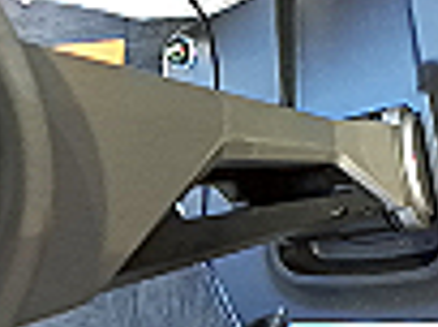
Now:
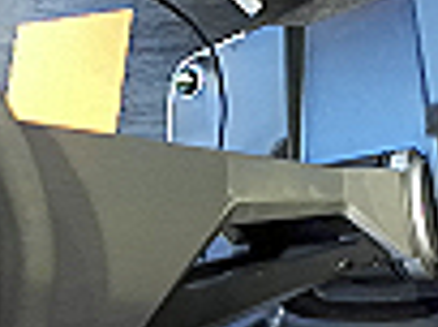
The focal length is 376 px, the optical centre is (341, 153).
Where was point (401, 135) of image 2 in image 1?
[393, 93]
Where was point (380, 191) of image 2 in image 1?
[371, 141]
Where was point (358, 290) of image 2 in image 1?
[355, 248]
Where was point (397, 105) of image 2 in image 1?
[389, 66]
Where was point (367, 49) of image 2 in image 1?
[358, 12]
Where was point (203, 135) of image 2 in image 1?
hidden
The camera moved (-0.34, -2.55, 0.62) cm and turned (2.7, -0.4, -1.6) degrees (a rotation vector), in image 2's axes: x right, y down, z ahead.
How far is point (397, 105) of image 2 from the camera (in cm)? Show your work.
Same point in image 1: (389, 66)
Lens distortion: small
Without the rotation = (389, 66) rotated by (-2.7, 0.4, 1.6) degrees = (393, 86)
Shift in y = 86 - 105 = -19 px
Pixels from centre = 86 - 153 = -67 px
Depth = (focal length · move down - pixels from centre · move ahead) / shift = (376 · (-2.55) - (-67) · 0.62) / (-19) = (-958.8 - (-41.54)) / (-19) = -917.26 / (-19) = 48.3 cm
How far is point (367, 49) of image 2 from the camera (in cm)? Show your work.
Same point in image 1: (358, 12)
Lens distortion: small
Without the rotation = (358, 12) rotated by (-2.7, 0.4, 1.6) degrees = (364, 32)
Shift in y = 32 - 49 = -17 px
Pixels from centre = 32 - 153 = -121 px
Depth = (focal length · move down - pixels from centre · move ahead) / shift = (376 · (-2.55) - (-121) · 0.62) / (-17) = (-958.8 - (-75.02)) / (-17) = -883.78 / (-17) = 52.0 cm
